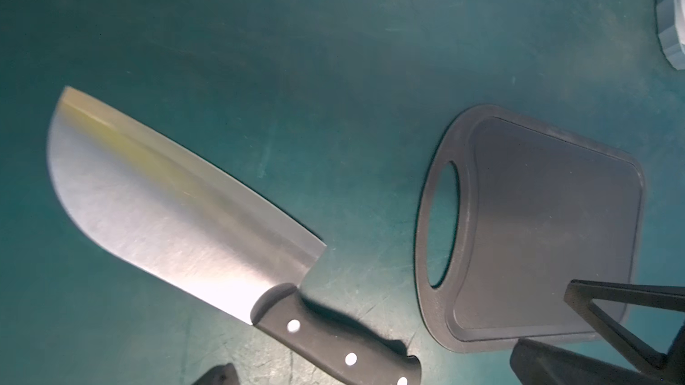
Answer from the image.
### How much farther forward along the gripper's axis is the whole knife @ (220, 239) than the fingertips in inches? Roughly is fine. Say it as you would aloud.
Three inches

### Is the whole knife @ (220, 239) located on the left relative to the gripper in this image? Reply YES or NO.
YES

